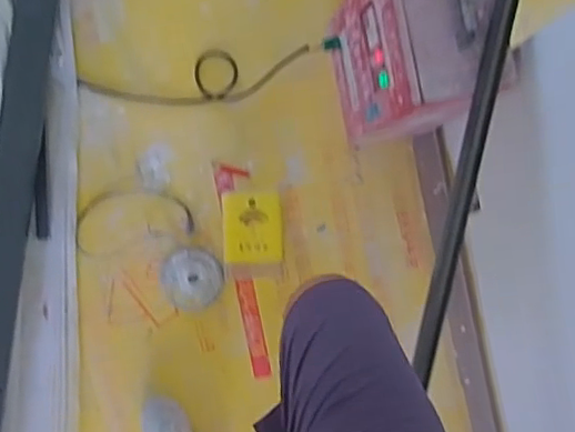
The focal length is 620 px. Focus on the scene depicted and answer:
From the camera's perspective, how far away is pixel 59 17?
54.89 inches

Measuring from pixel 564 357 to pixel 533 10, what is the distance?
0.776m

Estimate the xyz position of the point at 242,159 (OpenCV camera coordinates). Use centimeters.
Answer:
(-11.3, -13.1, 150.0)

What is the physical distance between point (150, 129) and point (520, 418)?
104.2cm

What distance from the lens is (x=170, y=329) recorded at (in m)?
1.443

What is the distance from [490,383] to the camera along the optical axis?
60.20 inches

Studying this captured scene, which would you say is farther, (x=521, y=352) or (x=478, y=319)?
(x=478, y=319)

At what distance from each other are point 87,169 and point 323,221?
57.4 centimetres

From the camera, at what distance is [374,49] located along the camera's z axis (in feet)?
4.306

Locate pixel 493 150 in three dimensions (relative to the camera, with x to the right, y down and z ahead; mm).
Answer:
(396, -122, 1325)

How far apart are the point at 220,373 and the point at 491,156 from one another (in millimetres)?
749

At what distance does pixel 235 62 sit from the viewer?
148.1 centimetres

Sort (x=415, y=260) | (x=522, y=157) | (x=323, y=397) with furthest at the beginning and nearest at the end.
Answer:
(x=415, y=260) → (x=522, y=157) → (x=323, y=397)

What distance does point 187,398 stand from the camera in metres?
1.427

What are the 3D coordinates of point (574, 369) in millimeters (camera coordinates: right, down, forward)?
(480, 265, 1122)

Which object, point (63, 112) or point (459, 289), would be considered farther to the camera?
point (459, 289)

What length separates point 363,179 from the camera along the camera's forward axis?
154.8 cm

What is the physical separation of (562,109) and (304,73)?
1.914ft

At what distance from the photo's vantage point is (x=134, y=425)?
1394mm

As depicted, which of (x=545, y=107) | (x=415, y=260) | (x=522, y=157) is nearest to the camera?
(x=545, y=107)

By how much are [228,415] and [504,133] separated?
0.839 m

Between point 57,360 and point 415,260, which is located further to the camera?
point 415,260

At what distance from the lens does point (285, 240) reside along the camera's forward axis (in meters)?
1.534
